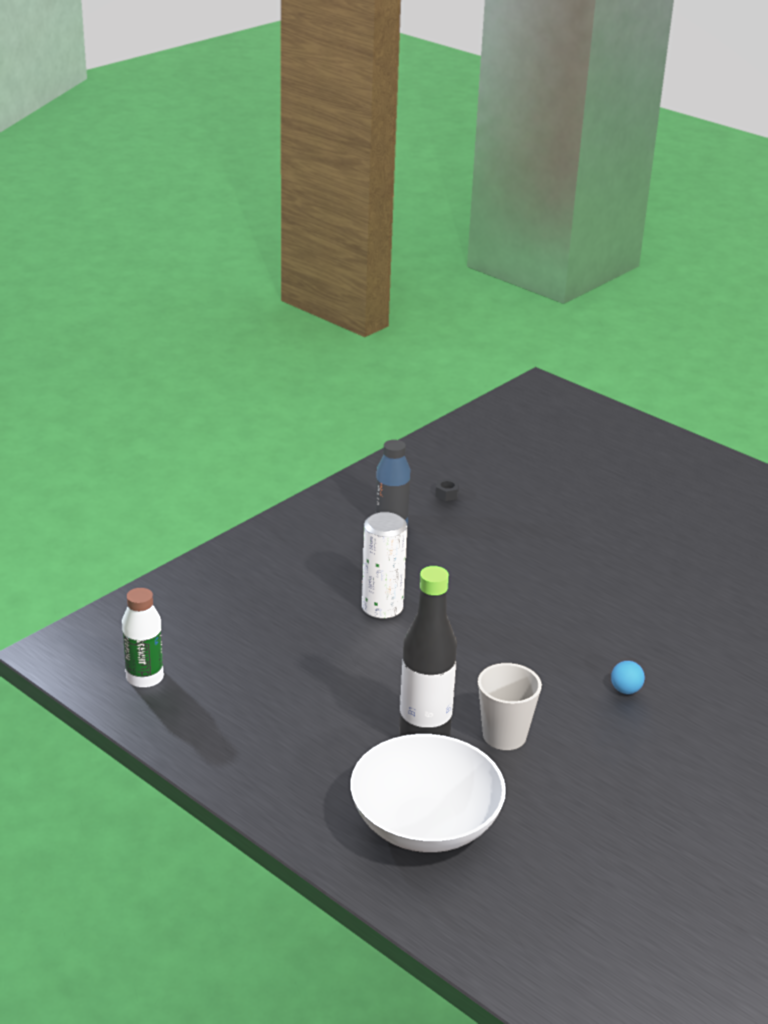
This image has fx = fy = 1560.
The camera is separated from the cup located at (507, 704) by 1.75 metres.
The real-world distance between the can located at (384, 565) and point (502, 781) is approximately 0.38 metres.
From the viewpoint of this photo, the bottle located at (429, 662) is 1.72 metres away.
The can located at (384, 565) lies at roughly 1.96 metres from the camera.
Taking point (428, 671) as the reference, point (511, 602) is farther away by 0.32 metres.
Between point (599, 145) and point (370, 771), the greater distance from the camera belongs to point (599, 145).
The segment joining point (428, 671) and the cup located at (507, 704) has a length of 0.10 metres.
Between point (602, 279) and point (311, 880), the more distant from the lens is point (602, 279).
